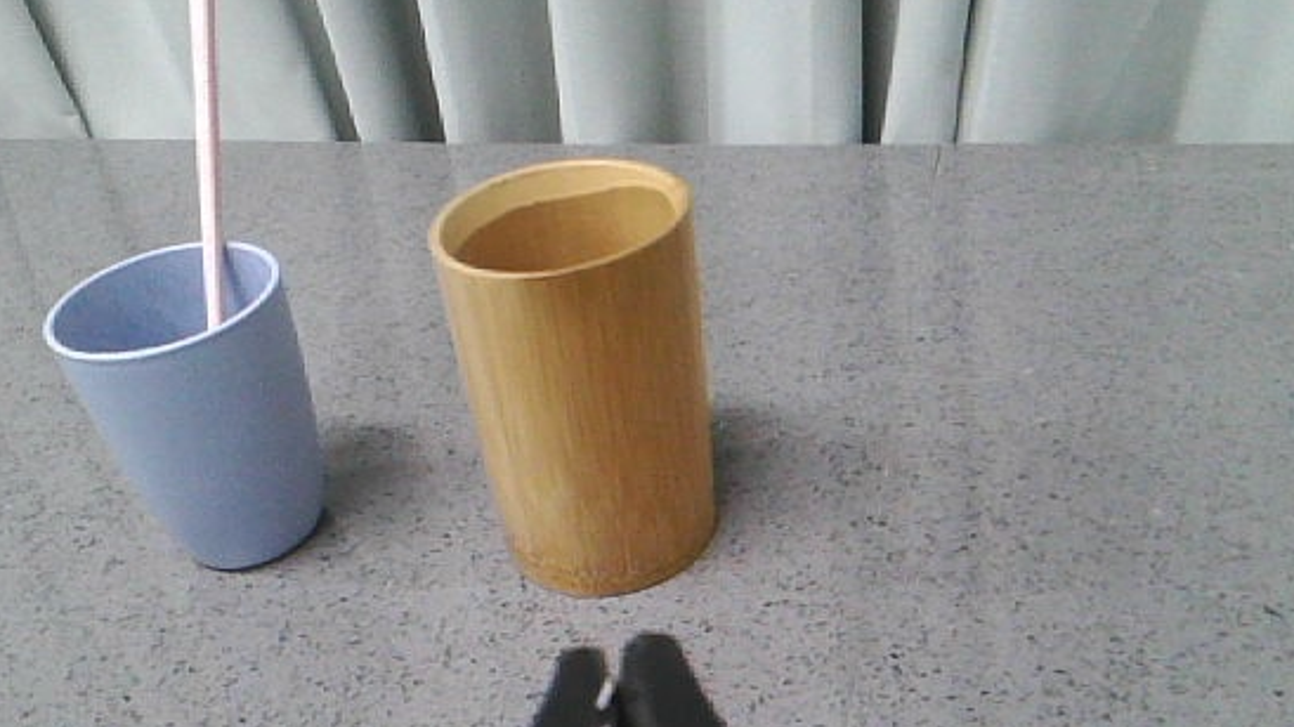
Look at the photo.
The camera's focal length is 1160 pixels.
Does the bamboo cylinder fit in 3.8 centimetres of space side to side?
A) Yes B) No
B
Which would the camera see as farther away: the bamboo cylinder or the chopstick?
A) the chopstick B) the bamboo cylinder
A
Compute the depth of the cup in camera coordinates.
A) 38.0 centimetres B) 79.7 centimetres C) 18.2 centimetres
A
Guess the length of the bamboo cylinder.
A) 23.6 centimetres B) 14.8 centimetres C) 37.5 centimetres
B
